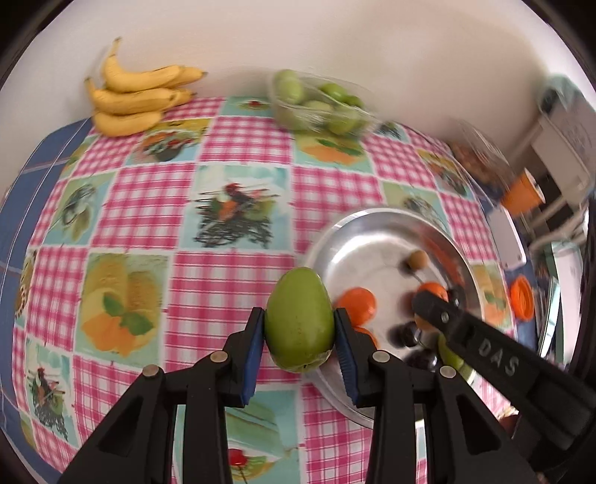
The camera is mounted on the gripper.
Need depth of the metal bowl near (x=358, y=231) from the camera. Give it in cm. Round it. That's 24 cm.
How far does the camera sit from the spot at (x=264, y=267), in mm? It's about 221 mm away.
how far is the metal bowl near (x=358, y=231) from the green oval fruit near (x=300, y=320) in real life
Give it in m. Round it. About 0.16 m apart.
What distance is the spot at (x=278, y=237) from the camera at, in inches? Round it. Looks like 9 in.
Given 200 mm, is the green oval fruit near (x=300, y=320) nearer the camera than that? yes
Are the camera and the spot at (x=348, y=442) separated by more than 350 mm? no
